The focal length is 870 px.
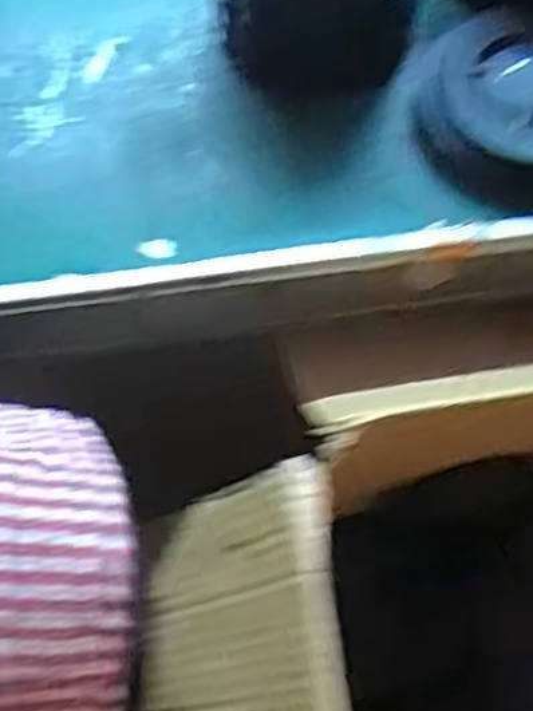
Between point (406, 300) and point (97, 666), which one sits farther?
point (406, 300)

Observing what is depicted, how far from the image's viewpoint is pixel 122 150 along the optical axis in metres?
0.497

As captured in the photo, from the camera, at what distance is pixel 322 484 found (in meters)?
0.465

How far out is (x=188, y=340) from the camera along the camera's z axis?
2.105 feet

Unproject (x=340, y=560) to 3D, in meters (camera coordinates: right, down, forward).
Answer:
(0.054, 0.150, 0.665)

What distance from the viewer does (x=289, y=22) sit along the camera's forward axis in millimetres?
499

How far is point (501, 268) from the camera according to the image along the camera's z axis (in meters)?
0.614

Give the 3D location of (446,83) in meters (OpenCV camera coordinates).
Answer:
(0.103, -0.156, 0.495)

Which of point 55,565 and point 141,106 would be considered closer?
point 55,565

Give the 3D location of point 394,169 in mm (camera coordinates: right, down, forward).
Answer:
(73, -107, 496)

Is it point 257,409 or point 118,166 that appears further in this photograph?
point 257,409

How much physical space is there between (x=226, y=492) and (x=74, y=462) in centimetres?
15.8

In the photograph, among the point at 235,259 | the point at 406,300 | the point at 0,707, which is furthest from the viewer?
the point at 406,300

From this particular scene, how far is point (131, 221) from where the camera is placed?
48.3cm

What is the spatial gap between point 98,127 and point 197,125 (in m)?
0.059

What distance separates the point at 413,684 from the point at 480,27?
0.440 m

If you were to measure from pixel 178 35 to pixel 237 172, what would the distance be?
104 mm

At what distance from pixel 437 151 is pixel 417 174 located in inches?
0.68

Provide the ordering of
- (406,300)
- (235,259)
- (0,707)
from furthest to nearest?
(406,300) → (235,259) → (0,707)

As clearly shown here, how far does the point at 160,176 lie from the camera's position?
49.2cm

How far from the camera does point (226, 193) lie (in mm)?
492

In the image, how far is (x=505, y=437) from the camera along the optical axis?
582mm

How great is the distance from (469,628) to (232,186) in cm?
36.1
